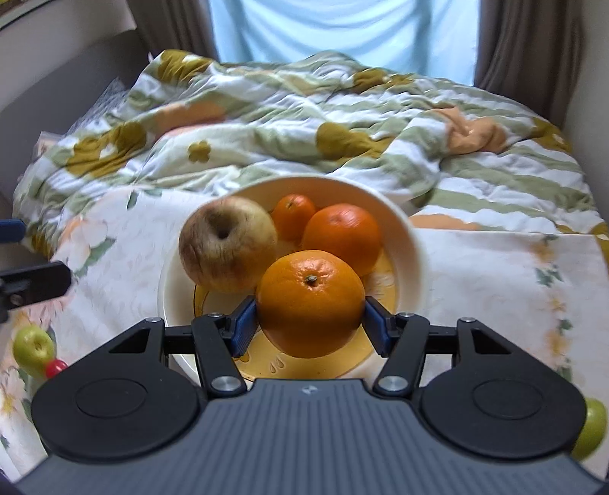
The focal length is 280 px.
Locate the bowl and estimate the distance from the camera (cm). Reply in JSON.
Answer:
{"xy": [412, 243], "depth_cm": 19.3}

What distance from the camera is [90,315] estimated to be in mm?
211

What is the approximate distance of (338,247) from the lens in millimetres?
186

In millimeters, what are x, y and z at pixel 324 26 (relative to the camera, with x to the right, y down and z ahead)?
(77, -966, 1064)

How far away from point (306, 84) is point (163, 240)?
0.754 meters

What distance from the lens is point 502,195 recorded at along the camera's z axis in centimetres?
50.3

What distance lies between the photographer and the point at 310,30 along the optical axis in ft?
3.608

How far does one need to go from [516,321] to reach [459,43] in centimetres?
129.7

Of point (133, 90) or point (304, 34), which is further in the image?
point (304, 34)

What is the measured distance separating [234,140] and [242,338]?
623mm

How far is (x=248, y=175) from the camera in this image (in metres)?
0.607

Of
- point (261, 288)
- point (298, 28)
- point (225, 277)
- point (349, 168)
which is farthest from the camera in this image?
point (298, 28)

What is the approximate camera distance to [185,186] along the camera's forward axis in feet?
2.019

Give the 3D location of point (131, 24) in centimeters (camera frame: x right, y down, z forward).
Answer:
(-97.5, -115.3, 100.2)

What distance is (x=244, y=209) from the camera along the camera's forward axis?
0.187 meters

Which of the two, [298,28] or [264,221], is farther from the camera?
[298,28]

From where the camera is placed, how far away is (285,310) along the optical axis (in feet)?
0.373

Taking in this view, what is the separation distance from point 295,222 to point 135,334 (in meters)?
0.162
